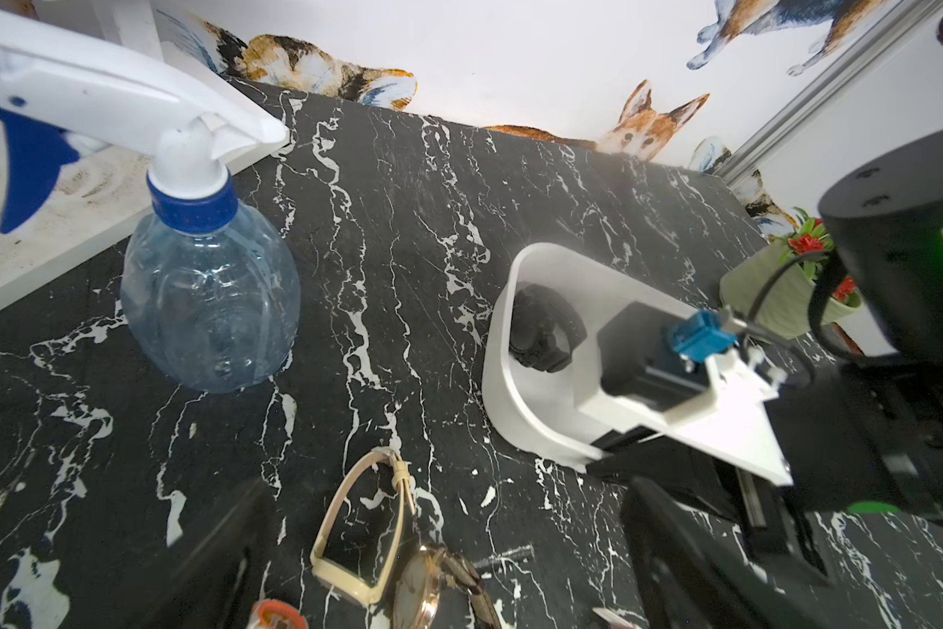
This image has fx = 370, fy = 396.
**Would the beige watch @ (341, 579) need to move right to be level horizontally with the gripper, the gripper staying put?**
yes

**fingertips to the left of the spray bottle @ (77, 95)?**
no

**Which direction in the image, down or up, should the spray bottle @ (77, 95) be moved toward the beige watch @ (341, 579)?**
down

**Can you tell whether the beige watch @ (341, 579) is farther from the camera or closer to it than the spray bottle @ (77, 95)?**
farther

